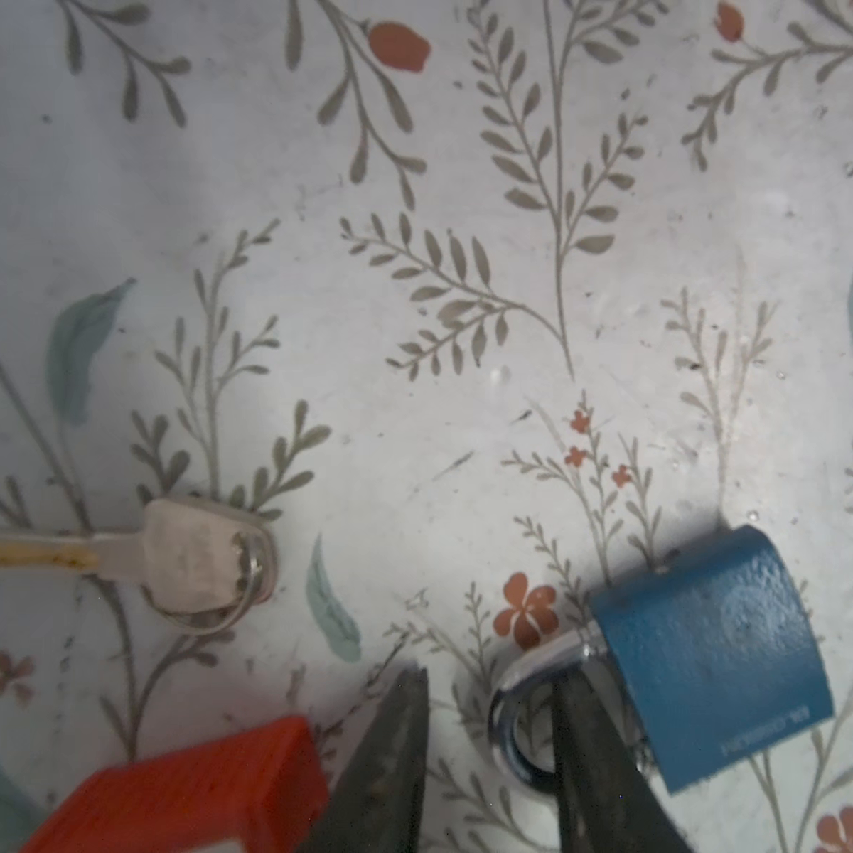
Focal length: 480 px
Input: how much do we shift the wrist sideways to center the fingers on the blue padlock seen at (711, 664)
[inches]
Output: right 1.6 in
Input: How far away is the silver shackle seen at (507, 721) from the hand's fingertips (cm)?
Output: around 0.7 cm
